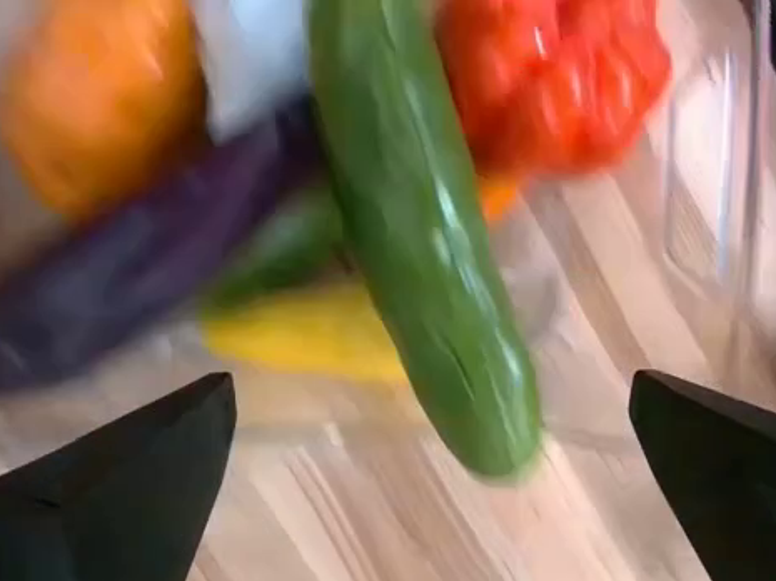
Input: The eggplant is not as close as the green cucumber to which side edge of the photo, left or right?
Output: right
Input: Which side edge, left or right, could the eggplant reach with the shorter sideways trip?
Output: left
